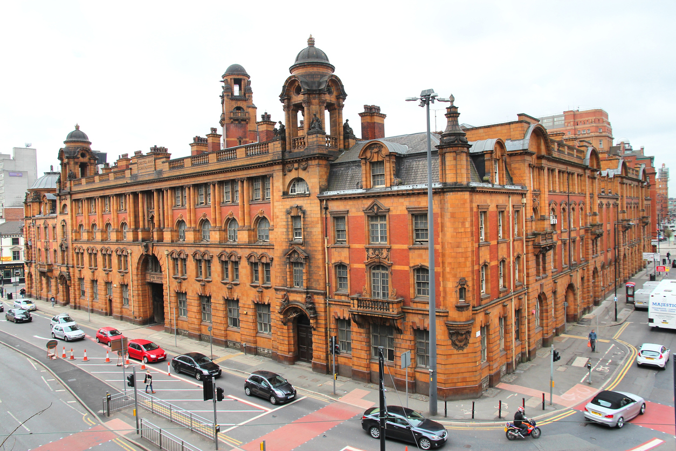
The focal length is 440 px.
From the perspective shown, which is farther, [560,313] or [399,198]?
[560,313]

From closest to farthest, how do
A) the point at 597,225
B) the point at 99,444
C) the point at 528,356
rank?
1. the point at 99,444
2. the point at 528,356
3. the point at 597,225

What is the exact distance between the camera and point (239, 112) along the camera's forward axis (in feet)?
166

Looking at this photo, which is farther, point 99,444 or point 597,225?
point 597,225

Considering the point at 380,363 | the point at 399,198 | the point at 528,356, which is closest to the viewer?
the point at 380,363

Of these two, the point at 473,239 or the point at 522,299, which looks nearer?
the point at 473,239

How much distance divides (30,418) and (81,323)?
30.1 m

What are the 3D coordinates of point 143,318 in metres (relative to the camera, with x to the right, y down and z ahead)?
(-22.35, 10.60, 50.41)

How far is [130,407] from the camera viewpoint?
89.7 feet

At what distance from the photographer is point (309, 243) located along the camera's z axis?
3266 centimetres

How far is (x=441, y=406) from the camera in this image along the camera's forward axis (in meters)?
25.4

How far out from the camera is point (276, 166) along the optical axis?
3450cm

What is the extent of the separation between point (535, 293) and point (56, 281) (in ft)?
222

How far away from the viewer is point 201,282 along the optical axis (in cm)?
4188

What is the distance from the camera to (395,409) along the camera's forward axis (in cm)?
2238

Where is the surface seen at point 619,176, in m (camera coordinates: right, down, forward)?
(39.96, -6.93, 62.47)

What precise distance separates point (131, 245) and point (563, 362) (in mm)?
45093

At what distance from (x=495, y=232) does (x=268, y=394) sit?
1796cm

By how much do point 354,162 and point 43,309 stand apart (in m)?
57.5

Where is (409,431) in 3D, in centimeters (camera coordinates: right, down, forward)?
(345, 990, 2109)

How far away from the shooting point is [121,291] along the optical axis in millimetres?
53656

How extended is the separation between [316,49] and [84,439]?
30046 millimetres

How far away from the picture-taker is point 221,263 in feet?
131
